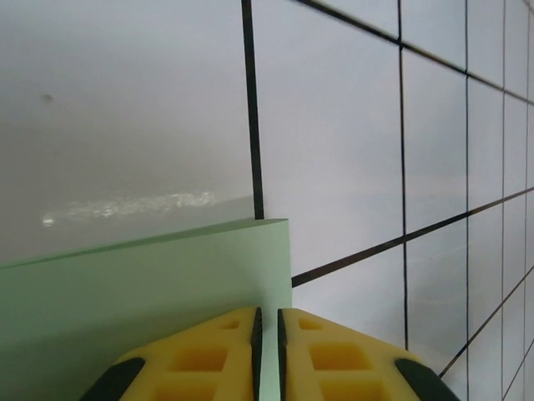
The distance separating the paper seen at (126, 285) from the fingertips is 4.1 cm.
